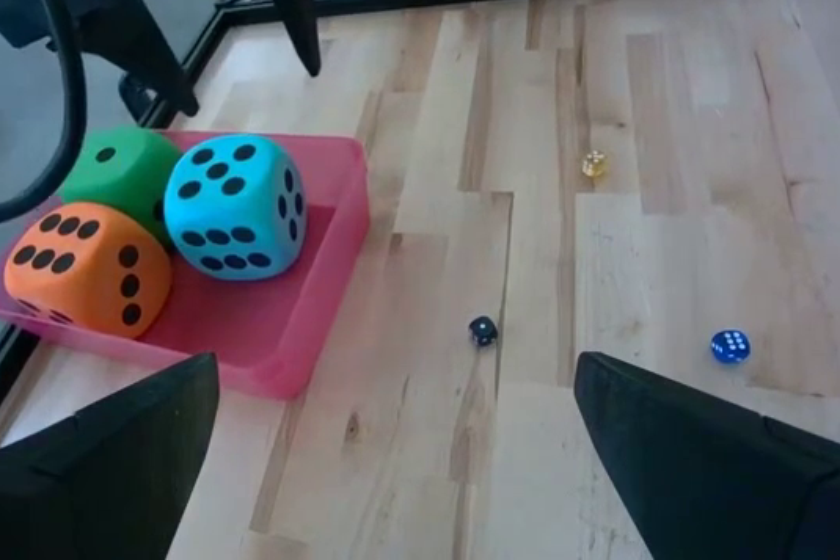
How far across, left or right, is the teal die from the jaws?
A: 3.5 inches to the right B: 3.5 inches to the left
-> B
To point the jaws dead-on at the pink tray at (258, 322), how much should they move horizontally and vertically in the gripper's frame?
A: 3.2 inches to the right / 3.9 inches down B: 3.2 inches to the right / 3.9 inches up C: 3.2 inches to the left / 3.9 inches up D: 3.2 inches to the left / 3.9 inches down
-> D
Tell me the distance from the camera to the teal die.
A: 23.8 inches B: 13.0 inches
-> B
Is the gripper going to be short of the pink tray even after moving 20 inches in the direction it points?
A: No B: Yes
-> A
